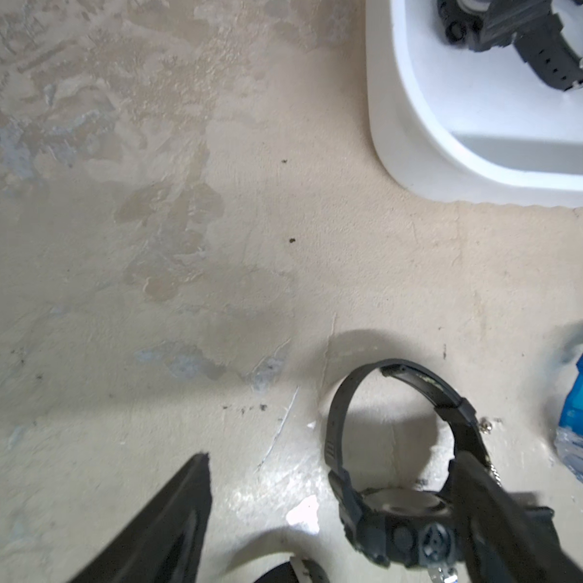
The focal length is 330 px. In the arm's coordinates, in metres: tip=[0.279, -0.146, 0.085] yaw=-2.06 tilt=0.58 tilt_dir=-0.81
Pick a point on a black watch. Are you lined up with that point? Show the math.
Black watch: at (391, 525)
Going straight down, the gripper lands at: (305, 401)
Error right in the image ≈ 0.030 m
Error up in the image ≈ -0.036 m
Image right, in the arm's axes = (cos(yaw), sin(yaw)) = (cos(-2.06), sin(-2.06)) = (-0.470, -0.883)
Image up, in the arm's axes = (-sin(yaw), cos(yaw)) = (0.883, -0.470)
Move = error right × image right + error up × image up = 0.030 × (-0.470, -0.883) + (-0.036) × (0.883, -0.470) = (-0.046, -0.010) m
New position = tip + move = (0.279, -0.146) + (-0.046, -0.010) = (0.233, -0.156) m
Length of the move = √((-0.046)² + (-0.010)²) = 0.047 m
Lined up (within 0.02 m)? 0.047 ≥ 0.02, so no
